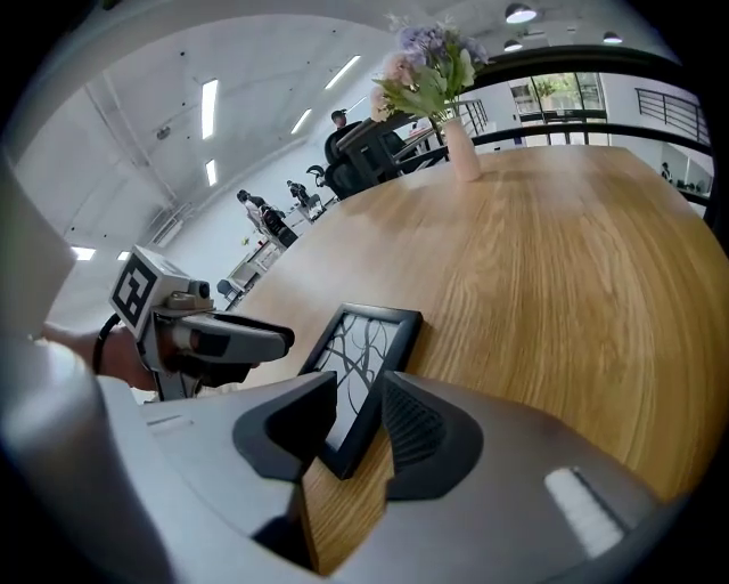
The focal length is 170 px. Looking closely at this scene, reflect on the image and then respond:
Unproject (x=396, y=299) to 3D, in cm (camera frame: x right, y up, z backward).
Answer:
(3.8, -1.2, -19.8)

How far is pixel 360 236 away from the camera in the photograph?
15.16 inches

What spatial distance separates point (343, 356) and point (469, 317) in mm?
129

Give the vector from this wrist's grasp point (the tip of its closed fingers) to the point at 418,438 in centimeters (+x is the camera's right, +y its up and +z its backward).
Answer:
(3.2, -1.7, 4.3)

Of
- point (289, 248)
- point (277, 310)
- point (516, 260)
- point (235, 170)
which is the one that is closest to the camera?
point (516, 260)

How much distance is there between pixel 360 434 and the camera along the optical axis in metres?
0.111

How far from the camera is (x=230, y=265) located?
428.6 cm

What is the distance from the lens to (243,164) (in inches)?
150.93

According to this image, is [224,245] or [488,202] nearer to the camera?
[488,202]

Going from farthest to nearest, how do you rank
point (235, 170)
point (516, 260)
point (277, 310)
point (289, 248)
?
point (235, 170), point (289, 248), point (277, 310), point (516, 260)

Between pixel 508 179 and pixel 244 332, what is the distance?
1.462 ft

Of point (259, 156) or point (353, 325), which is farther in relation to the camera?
point (259, 156)

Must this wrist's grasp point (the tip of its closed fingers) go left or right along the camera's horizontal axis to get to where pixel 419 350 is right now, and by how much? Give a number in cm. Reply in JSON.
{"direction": "right", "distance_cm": 5.6}

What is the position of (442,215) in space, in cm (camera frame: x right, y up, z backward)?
(13.2, 12.5, -26.3)

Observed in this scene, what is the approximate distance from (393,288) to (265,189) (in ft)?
20.103

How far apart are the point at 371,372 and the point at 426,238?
0.199 meters

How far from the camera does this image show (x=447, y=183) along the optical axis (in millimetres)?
338

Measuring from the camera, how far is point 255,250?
2.567 meters

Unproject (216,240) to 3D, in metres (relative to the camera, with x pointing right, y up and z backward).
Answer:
(-4.223, 1.404, -3.955)

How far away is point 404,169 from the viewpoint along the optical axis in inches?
26.34

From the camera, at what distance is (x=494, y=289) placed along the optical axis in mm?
137

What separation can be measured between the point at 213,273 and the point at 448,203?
19.049 ft

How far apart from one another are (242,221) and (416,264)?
5.865 meters

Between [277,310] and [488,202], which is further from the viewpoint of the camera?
[277,310]

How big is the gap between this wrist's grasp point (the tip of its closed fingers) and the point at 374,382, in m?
0.042

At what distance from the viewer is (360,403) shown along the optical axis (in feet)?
0.429

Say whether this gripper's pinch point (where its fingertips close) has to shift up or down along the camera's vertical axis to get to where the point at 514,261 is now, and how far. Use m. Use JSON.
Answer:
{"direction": "up", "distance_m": 0.080}
